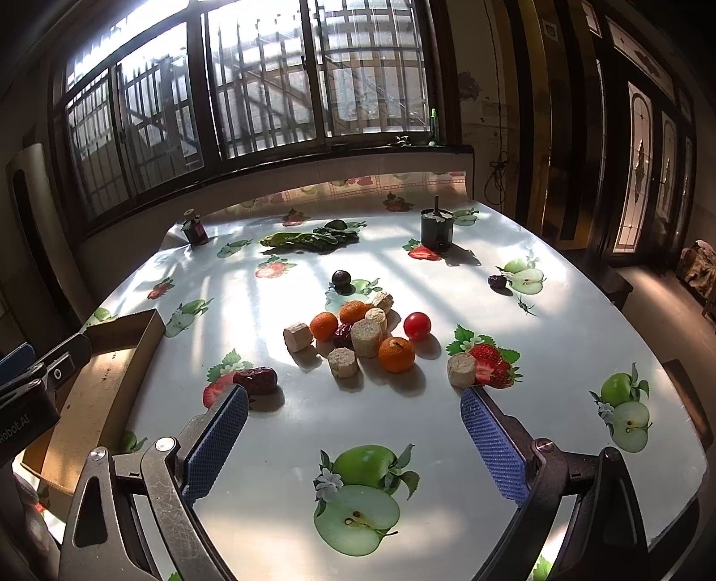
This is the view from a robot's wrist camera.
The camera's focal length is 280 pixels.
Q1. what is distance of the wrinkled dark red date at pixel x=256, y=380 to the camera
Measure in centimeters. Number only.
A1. 23.5

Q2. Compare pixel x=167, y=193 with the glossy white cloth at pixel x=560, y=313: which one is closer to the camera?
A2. glossy white cloth at pixel x=560, y=313

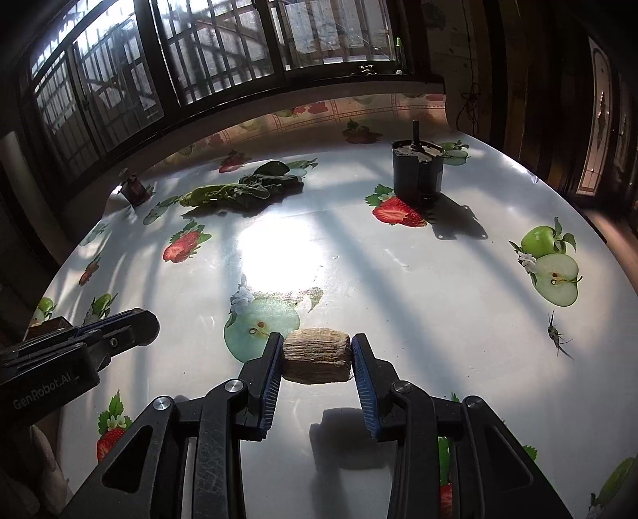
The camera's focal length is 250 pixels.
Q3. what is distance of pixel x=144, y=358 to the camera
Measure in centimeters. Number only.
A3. 16.9

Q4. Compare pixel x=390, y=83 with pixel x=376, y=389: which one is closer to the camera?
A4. pixel x=376, y=389

